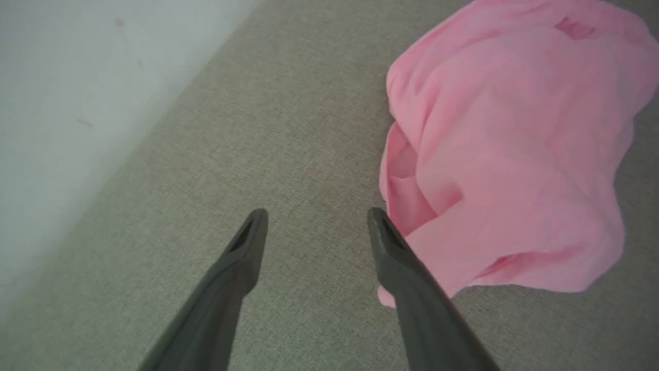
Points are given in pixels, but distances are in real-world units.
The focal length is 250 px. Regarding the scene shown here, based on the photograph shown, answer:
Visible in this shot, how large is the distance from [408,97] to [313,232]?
0.394 feet

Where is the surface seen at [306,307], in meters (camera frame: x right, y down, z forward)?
(-0.015, 0.089, 0.175)

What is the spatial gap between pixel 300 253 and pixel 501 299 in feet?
0.46

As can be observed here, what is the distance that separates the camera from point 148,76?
0.35 m

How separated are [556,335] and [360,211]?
150mm

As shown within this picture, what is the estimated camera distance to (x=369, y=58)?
251 mm

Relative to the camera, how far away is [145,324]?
194mm

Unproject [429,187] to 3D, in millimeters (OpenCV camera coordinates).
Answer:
(60, 5, 149)

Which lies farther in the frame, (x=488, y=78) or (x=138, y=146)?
(x=138, y=146)

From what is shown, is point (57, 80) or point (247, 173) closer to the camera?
point (247, 173)

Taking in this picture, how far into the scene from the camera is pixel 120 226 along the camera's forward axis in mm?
242

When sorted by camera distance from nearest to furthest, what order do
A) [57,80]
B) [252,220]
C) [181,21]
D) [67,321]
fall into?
[252,220] < [67,321] < [57,80] < [181,21]

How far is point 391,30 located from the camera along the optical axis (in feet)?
0.86

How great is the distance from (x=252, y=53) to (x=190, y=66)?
0.528ft

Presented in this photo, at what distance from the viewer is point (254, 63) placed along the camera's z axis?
28.9 centimetres

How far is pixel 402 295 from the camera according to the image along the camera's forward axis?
2.71 inches

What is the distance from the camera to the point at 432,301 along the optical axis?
0.198ft
